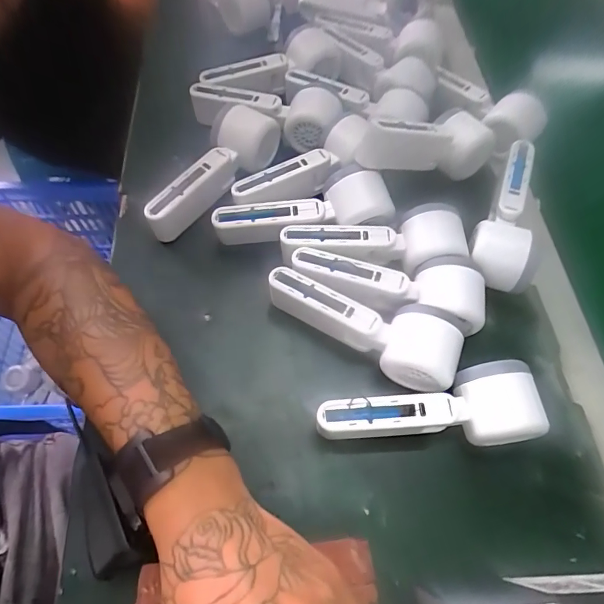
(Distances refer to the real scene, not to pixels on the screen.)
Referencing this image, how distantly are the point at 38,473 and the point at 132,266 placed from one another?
0.809 feet

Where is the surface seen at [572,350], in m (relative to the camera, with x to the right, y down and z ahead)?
(0.246, 0.044, 0.381)

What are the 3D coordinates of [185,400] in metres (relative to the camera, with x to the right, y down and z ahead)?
(-0.078, 0.065, 0.278)

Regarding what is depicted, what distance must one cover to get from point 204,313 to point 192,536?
19.4 cm

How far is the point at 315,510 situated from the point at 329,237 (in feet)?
0.730

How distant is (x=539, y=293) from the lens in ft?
1.307

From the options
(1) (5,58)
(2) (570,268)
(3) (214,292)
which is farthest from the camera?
(2) (570,268)

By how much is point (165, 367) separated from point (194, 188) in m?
0.182

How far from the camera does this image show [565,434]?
33.3cm

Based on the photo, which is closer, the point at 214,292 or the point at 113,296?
the point at 113,296

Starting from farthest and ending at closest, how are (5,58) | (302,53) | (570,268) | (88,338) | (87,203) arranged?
(87,203) > (570,268) > (5,58) > (302,53) > (88,338)

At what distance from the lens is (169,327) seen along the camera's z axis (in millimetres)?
365

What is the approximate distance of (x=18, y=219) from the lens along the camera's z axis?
0.991ft

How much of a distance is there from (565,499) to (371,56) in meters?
0.483

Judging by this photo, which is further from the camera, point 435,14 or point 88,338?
point 435,14

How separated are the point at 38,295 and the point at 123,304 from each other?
5.4cm

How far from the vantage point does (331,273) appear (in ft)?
1.169

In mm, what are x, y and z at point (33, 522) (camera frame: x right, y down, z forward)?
(-256, 210, 399)

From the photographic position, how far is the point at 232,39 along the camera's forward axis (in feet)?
1.774

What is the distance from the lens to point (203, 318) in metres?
0.374

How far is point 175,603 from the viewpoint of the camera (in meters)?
0.209

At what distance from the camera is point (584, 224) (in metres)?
0.660

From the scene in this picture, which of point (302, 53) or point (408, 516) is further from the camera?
point (302, 53)
